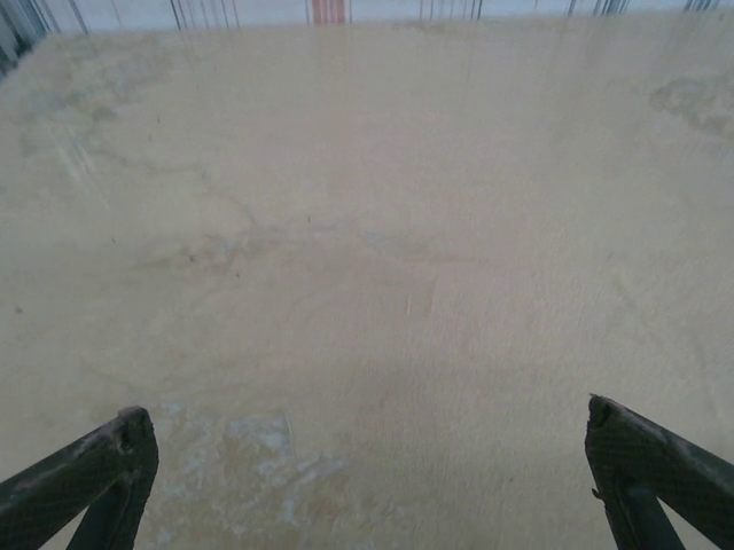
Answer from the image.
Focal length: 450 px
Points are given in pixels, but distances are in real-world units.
distance from point (220,117) to point (138,219) is roughly 9.8 cm
distance from point (251,182) to point (224,46) is roughly 18.2 cm
distance from point (192,303) to point (492,301) is roughly 12.9 cm
From the camera's viewpoint, the farther of point (251,182) and point (220,117) is point (220,117).
The nearer to the camera, of point (138,219) and point (492,301), is point (492,301).
Measured from the camera, point (601,531) is 13.4 cm away.
From where the picture was taken, point (192,303) is about 19.2 cm away.
The estimated depth of point (224,46) from the camera is 35.7 cm.
